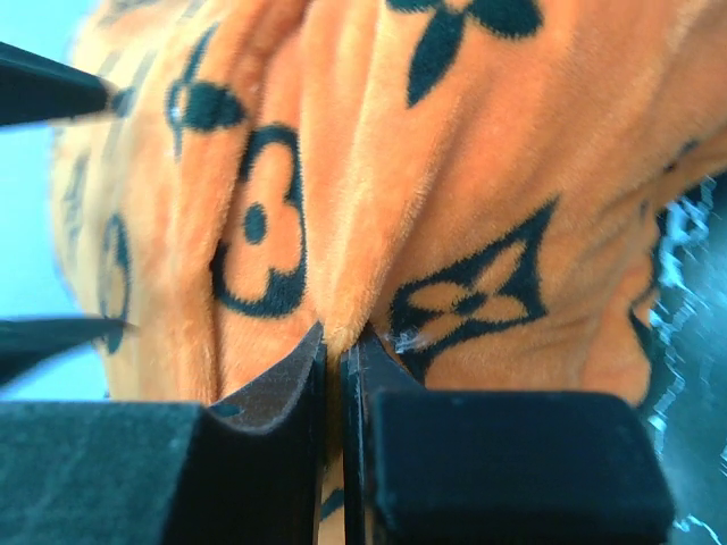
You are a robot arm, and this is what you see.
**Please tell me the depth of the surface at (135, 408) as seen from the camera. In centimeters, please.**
3.4 cm

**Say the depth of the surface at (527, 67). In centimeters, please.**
11.5 cm

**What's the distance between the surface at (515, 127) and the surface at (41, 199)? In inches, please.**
29.0 in

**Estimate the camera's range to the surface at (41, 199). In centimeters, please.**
64.4 cm

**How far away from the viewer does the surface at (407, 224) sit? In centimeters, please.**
11.1 cm

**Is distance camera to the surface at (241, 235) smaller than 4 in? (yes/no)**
no

